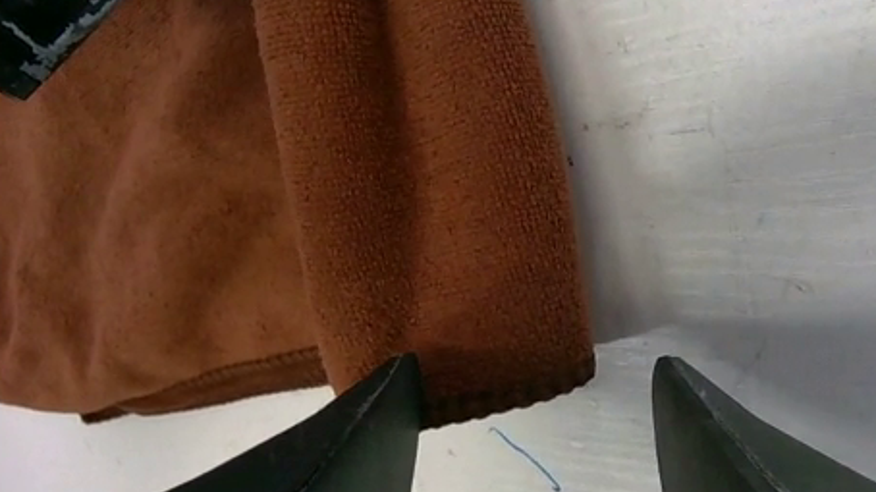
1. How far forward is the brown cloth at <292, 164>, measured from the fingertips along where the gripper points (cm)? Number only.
3.6
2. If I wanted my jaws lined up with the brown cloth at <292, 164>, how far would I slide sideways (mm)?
left by 50
